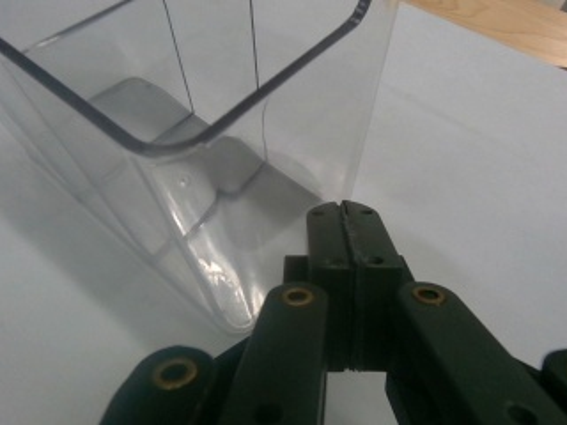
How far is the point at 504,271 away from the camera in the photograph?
130 mm

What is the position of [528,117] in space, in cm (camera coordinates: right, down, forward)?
(11.3, -4.4, 17.0)

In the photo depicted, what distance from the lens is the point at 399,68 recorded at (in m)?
0.189

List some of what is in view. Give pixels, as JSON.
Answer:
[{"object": "clear plastic organizer box", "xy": [169, 133]}]

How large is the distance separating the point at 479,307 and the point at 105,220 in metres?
0.131

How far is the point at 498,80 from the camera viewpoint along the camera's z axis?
18.4cm

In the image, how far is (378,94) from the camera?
179mm

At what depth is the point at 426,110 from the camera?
0.173 meters

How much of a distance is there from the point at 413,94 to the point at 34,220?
16.7 centimetres

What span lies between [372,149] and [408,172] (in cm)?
1.8

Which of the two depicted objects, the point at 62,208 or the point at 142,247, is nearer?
the point at 142,247

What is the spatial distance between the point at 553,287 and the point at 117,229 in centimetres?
15.2

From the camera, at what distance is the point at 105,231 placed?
0.141 metres

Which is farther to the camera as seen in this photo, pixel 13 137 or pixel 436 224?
pixel 13 137

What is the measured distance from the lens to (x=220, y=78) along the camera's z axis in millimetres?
188

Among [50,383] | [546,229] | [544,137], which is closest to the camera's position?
[50,383]

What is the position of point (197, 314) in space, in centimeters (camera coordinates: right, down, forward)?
(-2.3, 2.8, 10.7)

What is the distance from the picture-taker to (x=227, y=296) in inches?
3.95
